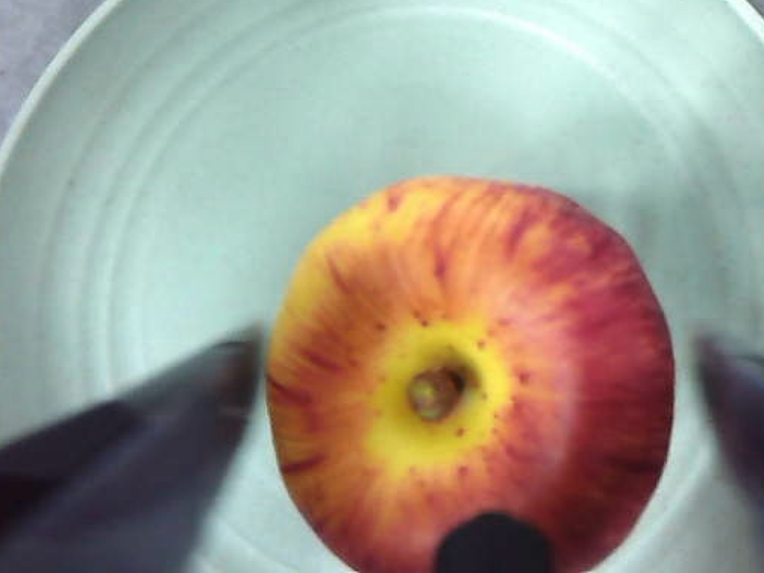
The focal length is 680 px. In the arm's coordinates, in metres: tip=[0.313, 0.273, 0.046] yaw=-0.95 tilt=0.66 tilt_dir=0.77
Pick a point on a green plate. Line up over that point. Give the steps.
Green plate: pixel (367, 31)
Spot straight below the gripper: (481, 338)
Error right in the image: about -0.036 m
Error up in the image: about 0.086 m
Image right, in the arm's axes = (cos(yaw), sin(yaw)) = (cos(-0.95), sin(-0.95)) = (0.582, -0.813)
Image up, in the arm's axes = (-sin(yaw), cos(yaw)) = (0.813, 0.582)
Move = error right * image right + error up * image up = -0.036 * (0.582, -0.813) + 0.086 * (0.813, 0.582) = (0.049, 0.079) m
New position = tip + move = (0.313, 0.273) + (0.049, 0.079) = (0.362, 0.352) m
Length of the move = sqrt(0.049^2 + 0.079^2) = 0.093 m
Lined up before the move (within 0.02 m)? 0.093 >= 0.02, so no
